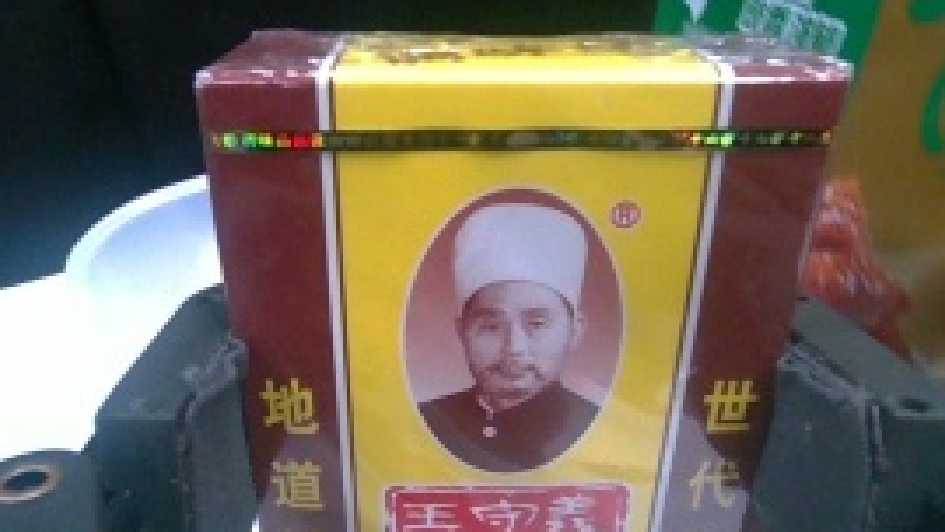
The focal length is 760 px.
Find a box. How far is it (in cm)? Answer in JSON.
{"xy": [512, 208], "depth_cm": 6.9}
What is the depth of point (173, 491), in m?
0.067
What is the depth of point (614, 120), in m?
0.065
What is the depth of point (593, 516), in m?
0.082
